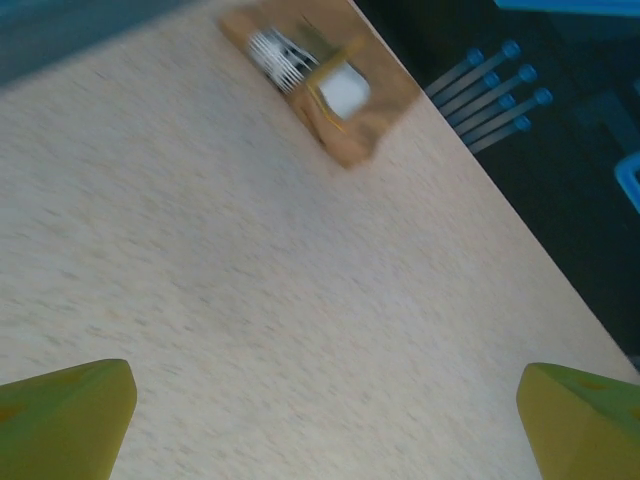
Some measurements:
Would you say the spot at pixel (3, 180) or the spot at pixel (133, 176) is farther from the camera? Reply in plain English. In this photo, of the spot at pixel (3, 180) and the spot at pixel (133, 176), the more distant one is the spot at pixel (133, 176).
How much farther than the spot at pixel (18, 328) is the spot at pixel (322, 297) from the camera, in metres? Roughly is fine. Reply in plain English. The depth of the spot at pixel (322, 297) exceeds that of the spot at pixel (18, 328) by 0.13 meters.
Depth to the spot at pixel (284, 54), please. [metres] Roughly is fine. Reply in plain English. Measured from the camera, the spot at pixel (284, 54) is 0.38 meters away.
